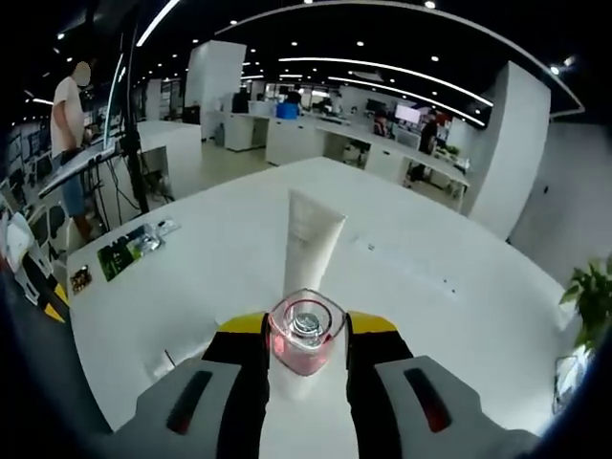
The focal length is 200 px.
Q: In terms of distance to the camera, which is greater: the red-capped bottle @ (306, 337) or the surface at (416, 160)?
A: surface at (416, 160)
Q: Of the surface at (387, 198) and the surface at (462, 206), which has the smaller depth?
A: surface at (387, 198)
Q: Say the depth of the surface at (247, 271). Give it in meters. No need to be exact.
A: 0.3
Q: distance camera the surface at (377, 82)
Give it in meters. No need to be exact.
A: 4.2
